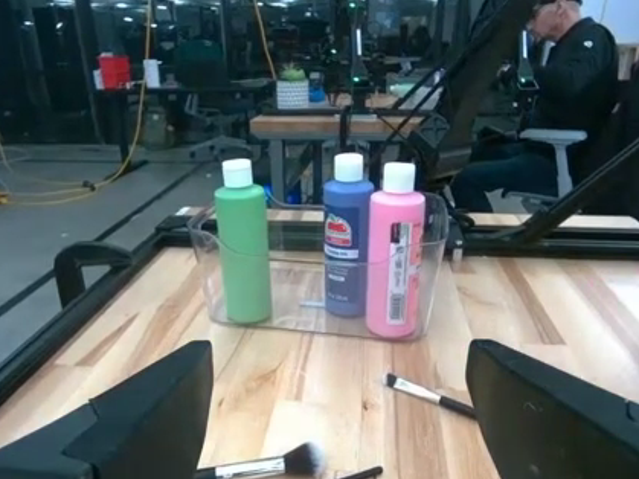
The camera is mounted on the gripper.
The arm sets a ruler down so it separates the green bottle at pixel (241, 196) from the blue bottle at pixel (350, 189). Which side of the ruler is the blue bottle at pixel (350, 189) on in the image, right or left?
right
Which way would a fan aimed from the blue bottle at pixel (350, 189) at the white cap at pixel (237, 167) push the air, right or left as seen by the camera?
left
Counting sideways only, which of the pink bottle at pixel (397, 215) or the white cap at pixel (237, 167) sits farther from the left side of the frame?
the pink bottle
